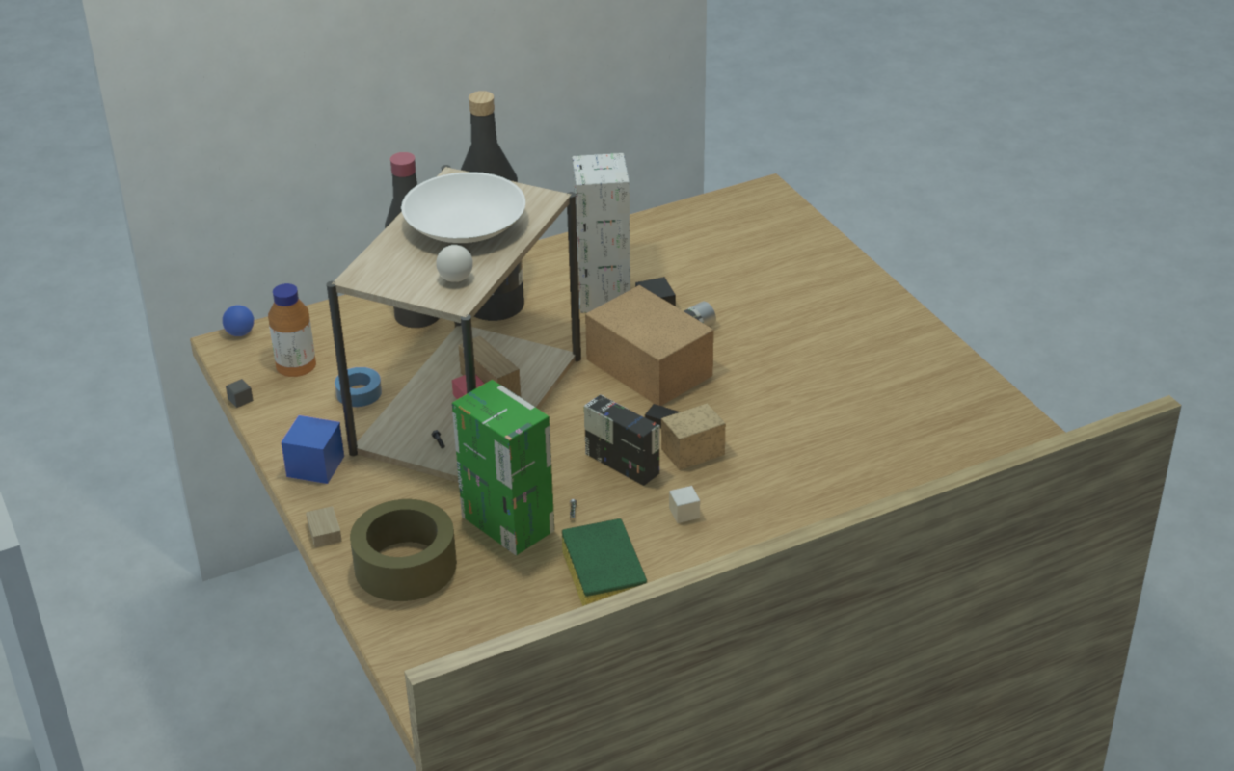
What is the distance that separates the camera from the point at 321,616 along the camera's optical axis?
2.816 m

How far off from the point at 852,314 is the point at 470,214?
21.28 inches

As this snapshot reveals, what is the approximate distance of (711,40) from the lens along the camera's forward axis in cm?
430.5

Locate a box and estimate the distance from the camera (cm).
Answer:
[649, 345], 219.9 cm

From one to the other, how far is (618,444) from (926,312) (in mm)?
503

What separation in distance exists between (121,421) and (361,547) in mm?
1380

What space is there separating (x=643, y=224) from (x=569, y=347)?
300mm

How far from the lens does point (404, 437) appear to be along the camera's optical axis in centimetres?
216.6

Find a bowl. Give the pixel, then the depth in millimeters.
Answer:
(464, 206), 2128 millimeters

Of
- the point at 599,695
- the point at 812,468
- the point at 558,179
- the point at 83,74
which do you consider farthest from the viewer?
the point at 83,74

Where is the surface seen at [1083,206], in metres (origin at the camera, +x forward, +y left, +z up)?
(3.708, -0.932, 0.358)

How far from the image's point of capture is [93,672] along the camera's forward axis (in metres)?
2.730

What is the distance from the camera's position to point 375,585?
1.956m

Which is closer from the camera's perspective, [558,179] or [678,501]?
[678,501]

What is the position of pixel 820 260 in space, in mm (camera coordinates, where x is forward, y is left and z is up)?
(2465, -271, 166)

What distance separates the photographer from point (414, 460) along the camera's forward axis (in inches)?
83.94

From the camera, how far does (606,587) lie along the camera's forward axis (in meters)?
1.925

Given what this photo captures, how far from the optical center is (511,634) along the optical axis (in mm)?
1720

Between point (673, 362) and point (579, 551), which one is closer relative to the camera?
point (579, 551)
